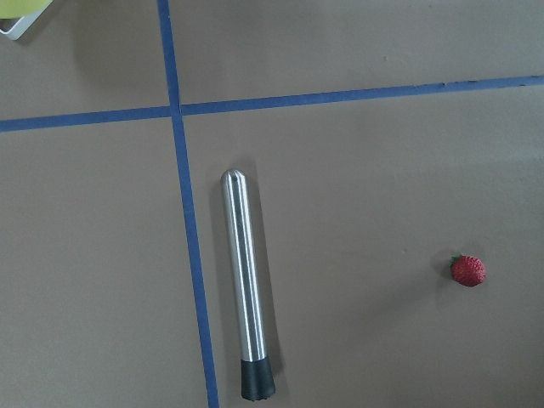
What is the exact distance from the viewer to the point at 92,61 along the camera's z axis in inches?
13.67

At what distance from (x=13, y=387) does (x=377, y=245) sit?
1.171ft

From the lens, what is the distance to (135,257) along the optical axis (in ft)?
1.17

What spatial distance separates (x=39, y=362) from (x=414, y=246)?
36.6 centimetres

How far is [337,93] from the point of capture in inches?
15.04

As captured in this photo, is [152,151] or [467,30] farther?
[467,30]

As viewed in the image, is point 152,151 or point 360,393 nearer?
point 152,151

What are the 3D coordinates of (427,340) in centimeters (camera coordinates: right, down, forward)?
(15.9, 13.7, 40.4)

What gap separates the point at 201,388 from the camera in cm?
37.0

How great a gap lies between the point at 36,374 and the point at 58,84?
10.07 inches

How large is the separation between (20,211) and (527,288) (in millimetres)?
502

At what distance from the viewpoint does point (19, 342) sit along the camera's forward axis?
0.34 m

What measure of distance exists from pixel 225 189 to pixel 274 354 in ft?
0.54

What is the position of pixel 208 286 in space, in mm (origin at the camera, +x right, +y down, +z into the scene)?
(-59, 75, 369)

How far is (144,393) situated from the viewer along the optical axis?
36.2 centimetres

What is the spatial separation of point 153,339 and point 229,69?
0.26 metres

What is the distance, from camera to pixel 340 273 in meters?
0.39

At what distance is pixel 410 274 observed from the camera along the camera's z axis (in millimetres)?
399

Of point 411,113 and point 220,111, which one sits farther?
point 411,113

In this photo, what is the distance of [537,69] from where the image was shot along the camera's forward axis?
1.352ft

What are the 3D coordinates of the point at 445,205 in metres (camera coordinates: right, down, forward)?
(0.176, -0.001, 0.402)
